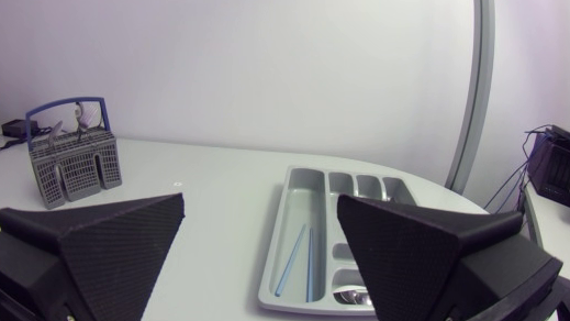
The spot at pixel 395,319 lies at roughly 0.062 m from the camera.
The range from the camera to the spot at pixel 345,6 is 0.651 m.
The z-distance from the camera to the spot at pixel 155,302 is 0.262 m.
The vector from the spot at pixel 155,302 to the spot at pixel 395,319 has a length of 0.319 m.
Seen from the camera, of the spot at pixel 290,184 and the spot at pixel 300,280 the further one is the spot at pixel 290,184.
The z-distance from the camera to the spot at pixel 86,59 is 0.671 m.
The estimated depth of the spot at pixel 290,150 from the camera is 0.834 m.
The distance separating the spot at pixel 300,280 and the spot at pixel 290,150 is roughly 0.539 m.
